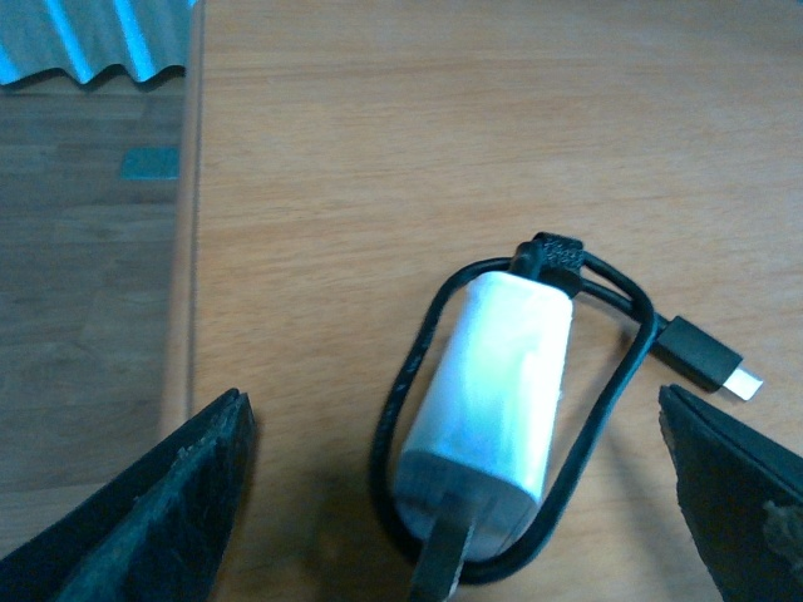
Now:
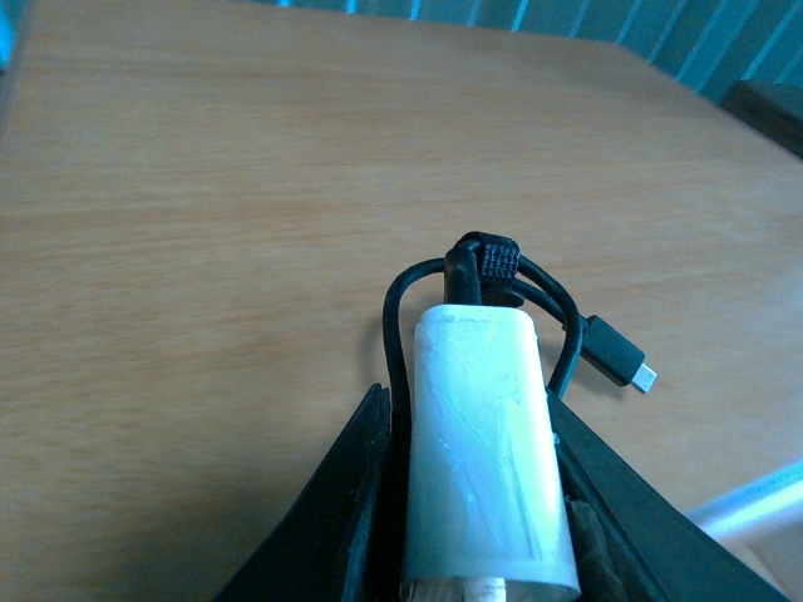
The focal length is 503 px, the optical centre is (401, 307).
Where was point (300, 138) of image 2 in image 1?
[474, 134]
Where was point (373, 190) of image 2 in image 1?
[562, 188]
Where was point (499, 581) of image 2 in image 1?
moved
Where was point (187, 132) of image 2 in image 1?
[364, 134]
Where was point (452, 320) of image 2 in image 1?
moved
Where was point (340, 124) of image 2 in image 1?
[511, 117]
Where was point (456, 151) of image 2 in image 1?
[640, 140]
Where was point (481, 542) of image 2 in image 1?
moved
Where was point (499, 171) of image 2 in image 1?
[695, 160]
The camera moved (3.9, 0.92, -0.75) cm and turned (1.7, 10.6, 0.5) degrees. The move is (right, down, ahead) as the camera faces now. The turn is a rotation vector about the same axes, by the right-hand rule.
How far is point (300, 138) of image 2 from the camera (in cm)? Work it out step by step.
Same point in image 1: (474, 134)
Lens distortion: small
Without the rotation = (474, 134) rotated by (-1.7, -10.6, -0.5) degrees = (379, 152)
Disparity in x = 379 − 300 = 79 px
Pixels from centre = 379 − 401 = -22 px
Depth = (focal length × move right − pixels from centre × move ahead) ÷ disparity = (503 × 3.9 − (-22) × (-0.75)) ÷ 79 = (1961.7 − 16.5) ÷ 79 = 1945.2 ÷ 79 = 24.6 cm
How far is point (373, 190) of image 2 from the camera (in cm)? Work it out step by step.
Same point in image 1: (562, 188)
Lens distortion: small
Without the rotation = (562, 188) rotated by (-1.7, -10.6, -0.5) degrees = (462, 207)
Disparity in x = 462 − 373 = 89 px
Pixels from centre = 462 − 401 = 61 px
Depth = (focal length × move right − pixels from centre × move ahead) ÷ disparity = (503 × 3.9 − 61 × (-0.75)) ÷ 89 = (1961.7 − (-45.75)) ÷ 89 = 2007.45 ÷ 89 = 22.6 cm
